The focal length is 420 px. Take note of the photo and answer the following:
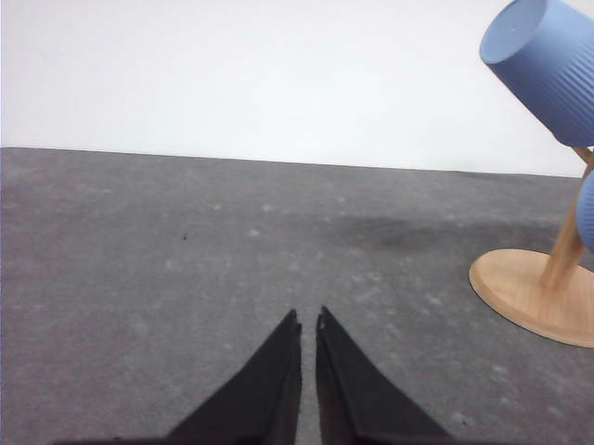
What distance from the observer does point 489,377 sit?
0.329m

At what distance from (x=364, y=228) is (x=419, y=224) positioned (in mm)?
83

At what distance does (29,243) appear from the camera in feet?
1.427

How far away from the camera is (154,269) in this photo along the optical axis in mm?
415

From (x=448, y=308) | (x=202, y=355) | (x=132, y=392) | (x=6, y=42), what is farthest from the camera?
(x=6, y=42)

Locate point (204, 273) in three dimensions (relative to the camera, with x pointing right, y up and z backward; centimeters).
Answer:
(-10.3, -5.1, -41.8)

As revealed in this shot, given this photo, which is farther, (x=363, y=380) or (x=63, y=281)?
(x=63, y=281)

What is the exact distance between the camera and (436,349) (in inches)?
13.87

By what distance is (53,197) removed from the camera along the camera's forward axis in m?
0.534

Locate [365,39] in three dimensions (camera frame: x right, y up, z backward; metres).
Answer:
(0.090, 0.293, -0.678)

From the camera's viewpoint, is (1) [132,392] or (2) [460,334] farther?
(2) [460,334]

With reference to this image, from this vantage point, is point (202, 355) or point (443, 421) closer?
point (443, 421)

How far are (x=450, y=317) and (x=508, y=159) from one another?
52.6cm

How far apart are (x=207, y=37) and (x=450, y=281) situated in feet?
1.652

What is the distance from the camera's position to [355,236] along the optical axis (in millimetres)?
520

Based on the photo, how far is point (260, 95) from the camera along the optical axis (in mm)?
697

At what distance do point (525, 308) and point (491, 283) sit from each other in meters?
0.043

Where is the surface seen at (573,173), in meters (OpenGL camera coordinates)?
(0.523, 0.095, -0.840)

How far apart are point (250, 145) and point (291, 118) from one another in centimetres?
8.6

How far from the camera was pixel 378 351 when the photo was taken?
13.45 inches

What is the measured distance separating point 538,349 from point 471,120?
50.3 cm

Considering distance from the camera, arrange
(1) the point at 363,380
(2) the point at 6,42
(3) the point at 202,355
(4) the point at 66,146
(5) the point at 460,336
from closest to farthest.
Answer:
1. (1) the point at 363,380
2. (3) the point at 202,355
3. (5) the point at 460,336
4. (2) the point at 6,42
5. (4) the point at 66,146

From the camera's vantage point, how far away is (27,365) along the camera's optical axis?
296 millimetres
